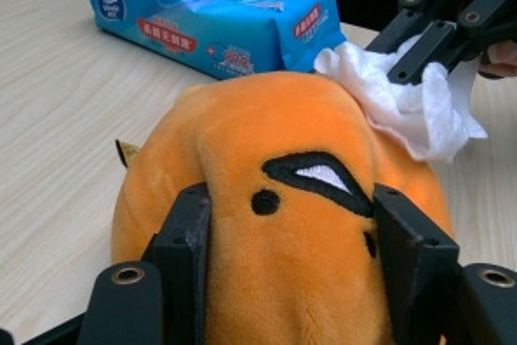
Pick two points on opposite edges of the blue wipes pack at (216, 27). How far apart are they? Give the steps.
Actual span ~ 21.8 cm
Endpoints: (100, 27), (340, 27)
Span in pixels = 340 - 100 = 240 px
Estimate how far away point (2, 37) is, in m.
0.326
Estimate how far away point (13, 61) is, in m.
0.301
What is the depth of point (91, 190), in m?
0.213
